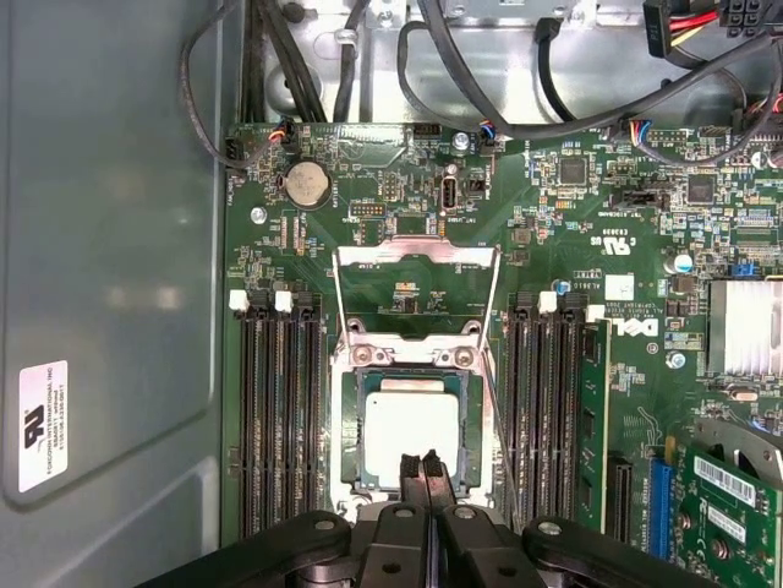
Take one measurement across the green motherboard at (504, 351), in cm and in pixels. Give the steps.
Real span ≈ 23.2 cm
Endpoints: (224, 342), (731, 359)
Span in pixels = √((731 − 224)² + (359 − 342)²) = 507 px
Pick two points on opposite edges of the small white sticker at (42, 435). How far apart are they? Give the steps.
Real span ≈ 3.0 cm
Endpoints: (42, 482), (44, 364)
Span in pixels = √((44 − 42)² + (482 − 364)²) = 118 px
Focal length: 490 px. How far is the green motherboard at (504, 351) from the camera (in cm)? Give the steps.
Distance from the camera = focal length × real span / span in pixels = 490 × 23.2 / 507 = 22.4 cm
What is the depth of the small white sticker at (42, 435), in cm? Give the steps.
Distance from the camera = focal length × real span / span in pixels = 490 × 3.0 / 118 = 12.5 cm
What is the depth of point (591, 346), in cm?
20.9
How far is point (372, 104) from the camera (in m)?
0.244
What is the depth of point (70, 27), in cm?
12.9
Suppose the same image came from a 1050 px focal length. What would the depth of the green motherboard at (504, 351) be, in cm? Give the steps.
Distance from the camera = focal length × real span / span in pixels = 1050 × 23.2 / 507 = 48.0 cm
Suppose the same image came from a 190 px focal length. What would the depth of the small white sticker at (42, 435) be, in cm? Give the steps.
Distance from the camera = focal length × real span / span in pixels = 190 × 3.0 / 118 = 4.8 cm
